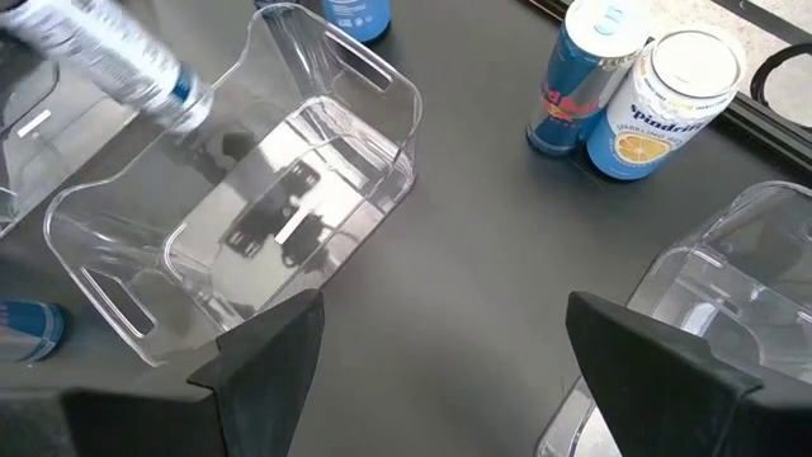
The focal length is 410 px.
**Check whether the silver-topped blue soda can @ x=32, y=323 lies right of the TCP. Format: JSON**
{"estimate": false}

**Ignoring left-right and up-down, how far ahead of the fingers along the approach axis is the silver-topped blue soda can @ x=32, y=323? I need it in centimetres. Format: JSON**
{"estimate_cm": 21}

**To aim straight at the silver-topped blue soda can @ x=32, y=323, how far up or down in the gripper frame should the gripper travel? I need it in centimetres. Format: JSON Use signs: + is down.**
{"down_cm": 14}

